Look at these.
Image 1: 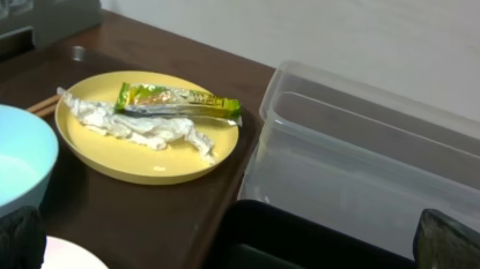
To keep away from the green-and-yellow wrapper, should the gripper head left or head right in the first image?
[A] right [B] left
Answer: A
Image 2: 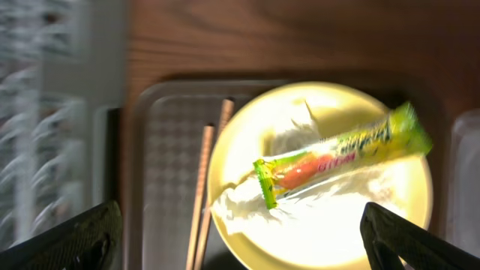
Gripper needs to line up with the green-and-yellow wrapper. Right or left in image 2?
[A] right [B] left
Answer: A
